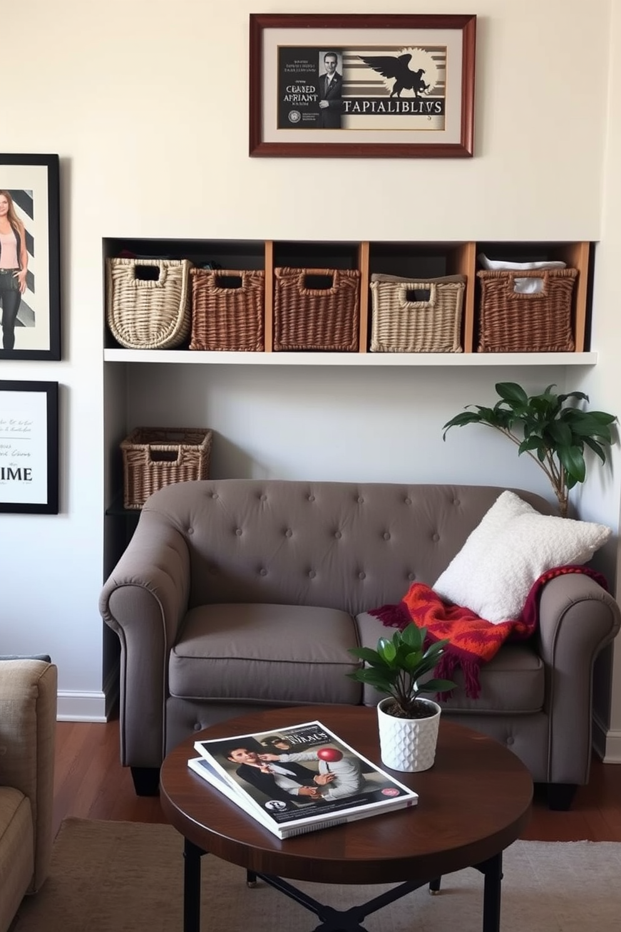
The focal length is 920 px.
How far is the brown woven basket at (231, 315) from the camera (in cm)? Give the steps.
Edge pixels: (226, 270), (226, 351)
Actual span: about 27.3 cm
Span in pixels = 351 - 270 = 81 px
Depth = focal length * actual span / span in pixels = 920 * 27.3 / 81 = 310.1 cm
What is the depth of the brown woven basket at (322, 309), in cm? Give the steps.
Edge pixels: (273, 309), (359, 309)
Actual span: about 28.6 cm
Span in pixels = 359 - 273 = 86 px
Depth = focal length * actual span / span in pixels = 920 * 28.6 / 86 = 306.0 cm
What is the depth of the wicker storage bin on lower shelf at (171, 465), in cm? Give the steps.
Edge pixels: (122, 462), (210, 462)
Actual span: about 30.8 cm
Span in pixels = 210 - 122 = 88 px
Depth = focal length * actual span / span in pixels = 920 * 30.8 / 88 = 322.0 cm
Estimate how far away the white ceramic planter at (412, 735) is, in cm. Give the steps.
Edge pixels: (418, 697), (418, 772)
Actual span: about 14.9 cm
Span in pixels = 772 - 697 = 75 px
Depth = focal length * actual span / span in pixels = 920 * 14.9 / 75 = 182.8 cm
